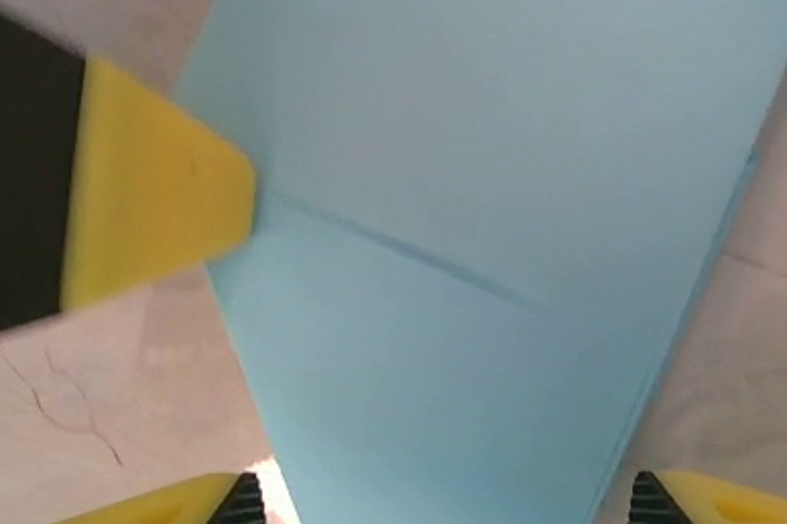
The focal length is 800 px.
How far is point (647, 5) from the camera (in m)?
0.141
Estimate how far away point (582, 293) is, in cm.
13.8
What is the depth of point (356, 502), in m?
0.145
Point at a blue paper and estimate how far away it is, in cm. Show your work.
Pixel: (491, 55)
Opposite edges: (192, 60), (706, 264)
Apparent span = sqrt((706 - 192)^2 + (264 - 60)^2) = 553 px
Real span ≈ 10.3 cm
Depth = focal length * real span / apparent span = 800 * 10.3 / 553 = 14.9 cm
